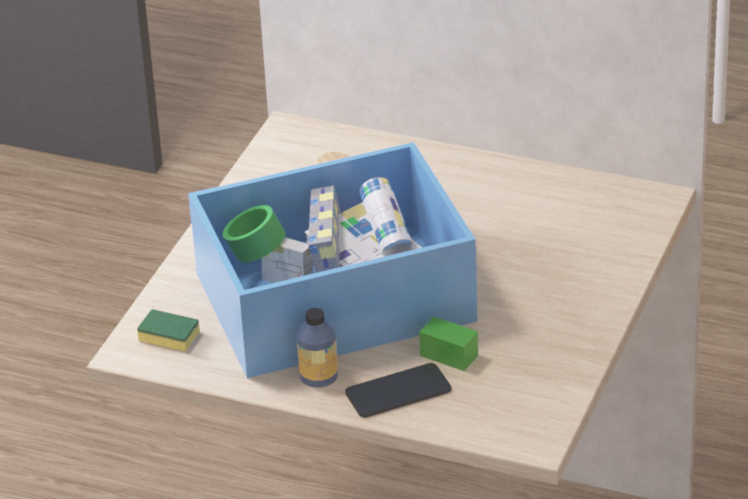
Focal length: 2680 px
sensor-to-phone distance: 4.3 metres
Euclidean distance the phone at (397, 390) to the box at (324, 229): 0.3 metres
